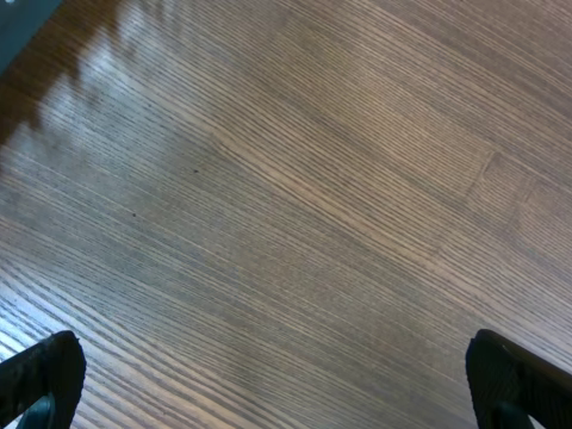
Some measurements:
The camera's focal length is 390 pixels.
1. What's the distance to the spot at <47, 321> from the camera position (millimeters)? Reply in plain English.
The distance from the camera to the spot at <47, 321> is 230 mm.
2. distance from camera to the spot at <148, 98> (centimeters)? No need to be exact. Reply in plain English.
The range from the camera to the spot at <148, 98> is 24 cm.
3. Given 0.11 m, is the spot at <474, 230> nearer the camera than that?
No.
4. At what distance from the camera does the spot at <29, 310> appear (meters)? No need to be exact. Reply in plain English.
From the lens, the spot at <29, 310> is about 0.23 m away.
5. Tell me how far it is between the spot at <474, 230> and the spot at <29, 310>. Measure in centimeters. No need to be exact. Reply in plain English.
distance from the spot at <474, 230> to the spot at <29, 310> is roughly 29 cm
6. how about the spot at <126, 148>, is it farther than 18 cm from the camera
Yes.
